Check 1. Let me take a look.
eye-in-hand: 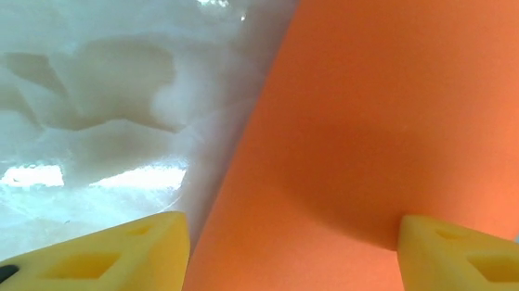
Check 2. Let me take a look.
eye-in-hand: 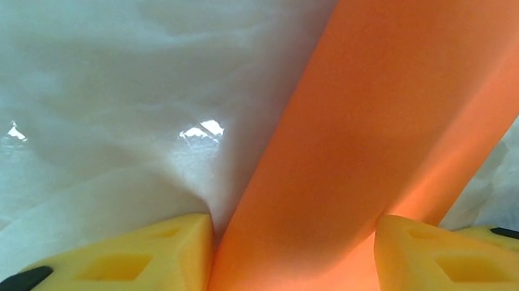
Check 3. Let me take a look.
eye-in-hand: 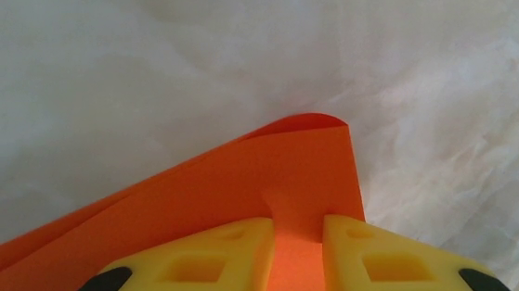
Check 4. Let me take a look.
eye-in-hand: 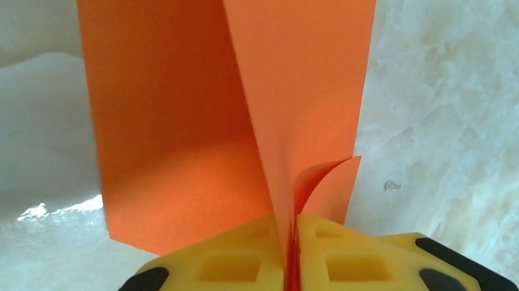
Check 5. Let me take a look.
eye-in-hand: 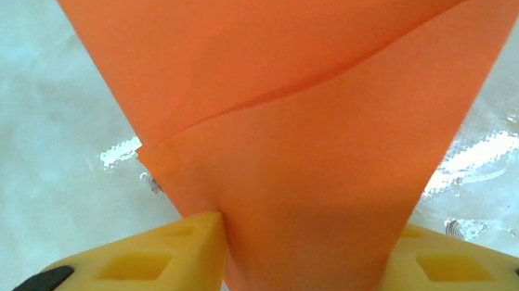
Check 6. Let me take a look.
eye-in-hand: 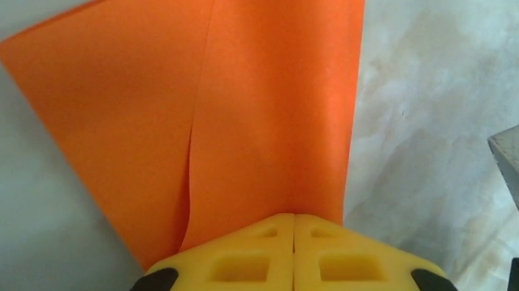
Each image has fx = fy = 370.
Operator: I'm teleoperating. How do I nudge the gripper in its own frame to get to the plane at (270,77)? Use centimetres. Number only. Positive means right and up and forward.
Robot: -0.5, 4.1, 0.3
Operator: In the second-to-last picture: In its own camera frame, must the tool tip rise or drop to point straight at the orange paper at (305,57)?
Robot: up
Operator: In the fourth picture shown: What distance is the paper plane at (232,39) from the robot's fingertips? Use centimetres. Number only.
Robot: 5.5
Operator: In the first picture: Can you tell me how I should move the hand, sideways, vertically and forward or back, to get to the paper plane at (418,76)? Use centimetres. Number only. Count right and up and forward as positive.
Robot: 2.8, 3.9, 0.9
